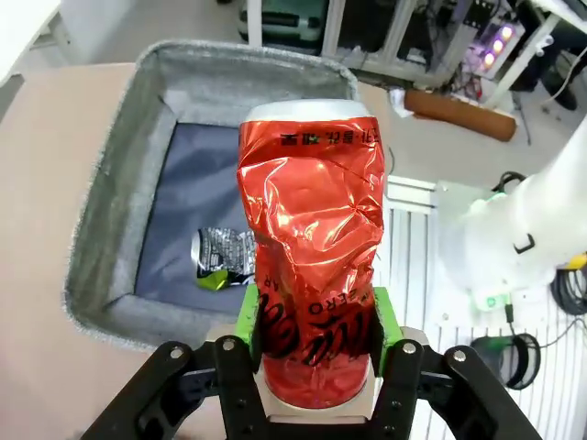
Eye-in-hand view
Operator: Could you tell me how far apart the can basket at 111,248 and the surface at 373,137 really are (m)? Answer in JSON.
Robot: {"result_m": 0.266}
Operator: ok so the surface at 373,137 and the can basket at 111,248, which one is further away from the camera in this shot
Answer in JSON.
Robot: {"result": "can basket at 111,248"}
Operator: Is the red can at 312,276 further away from the camera than the surface at 553,398? Answer in JSON.
Robot: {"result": false}
Operator: distance from camera to the surface at 518,21 (m)? Answer in JSON.
Robot: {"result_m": 1.074}
Operator: Estimate the distance that separates the surface at 65,199 and the red can at 312,276. (Unit: m) Answer in JSON.
Robot: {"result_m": 0.364}
Operator: Determine the distance from the surface at 328,310 to the surface at 487,412. (Unit: m) Answer in JSON.
Robot: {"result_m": 0.067}
Operator: Give the depth of the surface at 487,412 relative to the camera. (Unit: m) Answer in JSON.
Robot: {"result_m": 0.072}
Operator: what's the gap in depth from the surface at 328,310 to the surface at 457,341
(Unit: m) Answer in JSON.
Robot: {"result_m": 0.323}
